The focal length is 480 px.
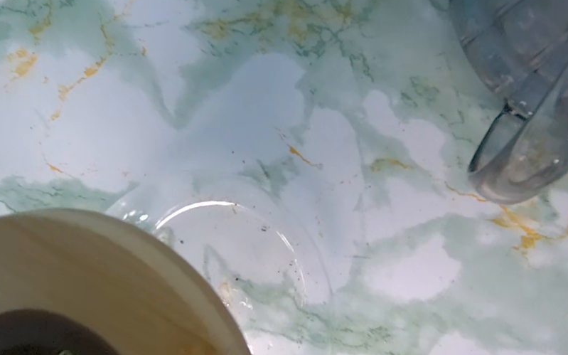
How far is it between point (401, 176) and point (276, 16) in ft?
0.271

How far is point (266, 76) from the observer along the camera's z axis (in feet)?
0.701

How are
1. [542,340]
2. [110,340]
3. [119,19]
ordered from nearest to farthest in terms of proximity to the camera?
[110,340]
[542,340]
[119,19]

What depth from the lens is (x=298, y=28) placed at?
209mm

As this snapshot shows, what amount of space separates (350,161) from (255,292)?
0.072 meters

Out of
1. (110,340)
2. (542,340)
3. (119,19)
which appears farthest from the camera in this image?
(119,19)

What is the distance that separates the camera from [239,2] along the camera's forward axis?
21.5 cm

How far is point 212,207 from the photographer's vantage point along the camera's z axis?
22.3 centimetres

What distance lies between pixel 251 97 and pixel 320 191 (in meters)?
0.049

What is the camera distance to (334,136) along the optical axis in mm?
207

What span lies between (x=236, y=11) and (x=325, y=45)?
0.137 ft

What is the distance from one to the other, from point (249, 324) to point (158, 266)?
13.4 centimetres

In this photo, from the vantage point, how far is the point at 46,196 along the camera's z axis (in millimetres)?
246

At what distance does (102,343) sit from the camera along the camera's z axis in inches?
3.93

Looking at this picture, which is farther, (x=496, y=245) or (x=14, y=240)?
(x=496, y=245)

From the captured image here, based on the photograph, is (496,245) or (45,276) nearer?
(45,276)

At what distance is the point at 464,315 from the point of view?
198 mm

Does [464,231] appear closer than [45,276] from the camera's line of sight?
No

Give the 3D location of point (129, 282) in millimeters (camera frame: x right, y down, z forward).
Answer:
(-32, 21, 98)

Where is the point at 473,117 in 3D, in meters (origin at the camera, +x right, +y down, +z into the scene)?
(0.076, -0.021, 0.194)

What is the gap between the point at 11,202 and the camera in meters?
0.251

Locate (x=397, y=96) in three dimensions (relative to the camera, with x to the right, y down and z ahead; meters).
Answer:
(0.047, -0.030, 0.200)
